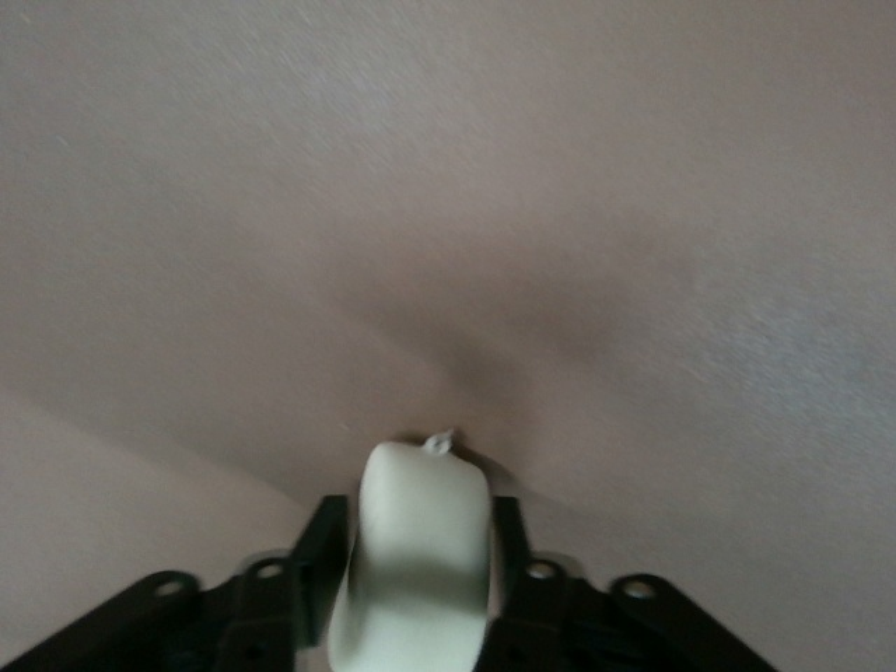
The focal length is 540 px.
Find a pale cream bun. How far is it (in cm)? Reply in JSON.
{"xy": [420, 560], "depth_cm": 12.7}
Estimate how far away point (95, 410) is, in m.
0.165
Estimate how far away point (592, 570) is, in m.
0.163
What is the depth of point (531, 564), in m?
0.118
